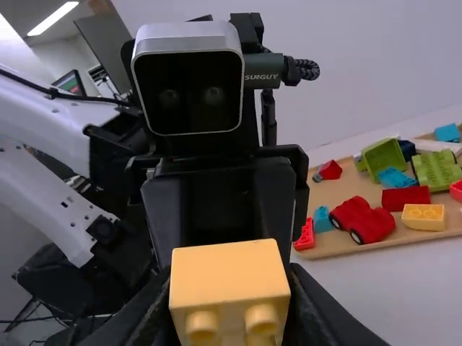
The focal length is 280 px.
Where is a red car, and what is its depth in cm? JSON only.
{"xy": [369, 223], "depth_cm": 41.4}
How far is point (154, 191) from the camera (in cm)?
12.9
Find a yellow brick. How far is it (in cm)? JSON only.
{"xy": [423, 217], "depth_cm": 38.5}
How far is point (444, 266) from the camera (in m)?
0.343
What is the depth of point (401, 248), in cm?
38.9
